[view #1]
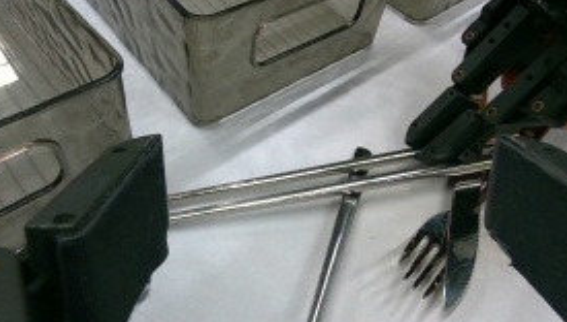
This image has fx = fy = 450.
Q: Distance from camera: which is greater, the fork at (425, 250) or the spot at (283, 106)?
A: The farther one is the spot at (283, 106).
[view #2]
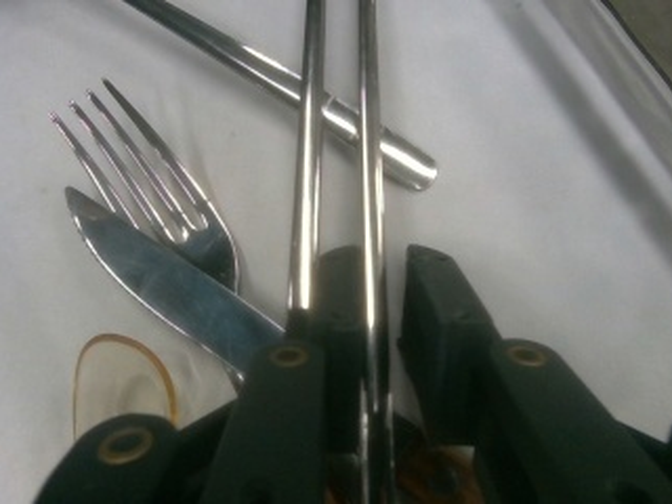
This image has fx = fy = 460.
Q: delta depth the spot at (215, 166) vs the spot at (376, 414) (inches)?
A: It's 1.7 in deeper.
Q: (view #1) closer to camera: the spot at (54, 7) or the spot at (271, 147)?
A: The closer one is the spot at (54, 7).
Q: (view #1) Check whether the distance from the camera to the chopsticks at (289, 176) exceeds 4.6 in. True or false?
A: True.
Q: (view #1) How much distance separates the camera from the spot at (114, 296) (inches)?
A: Maybe 3.0 in.
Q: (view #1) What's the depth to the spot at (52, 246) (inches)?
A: It's about 2.6 in away.
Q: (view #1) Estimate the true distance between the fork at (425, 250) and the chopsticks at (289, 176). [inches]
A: About 3.1 in apart.
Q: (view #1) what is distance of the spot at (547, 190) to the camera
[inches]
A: About 3.2 in.
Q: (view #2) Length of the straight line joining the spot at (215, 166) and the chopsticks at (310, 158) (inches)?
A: It comes to 1.1 in.
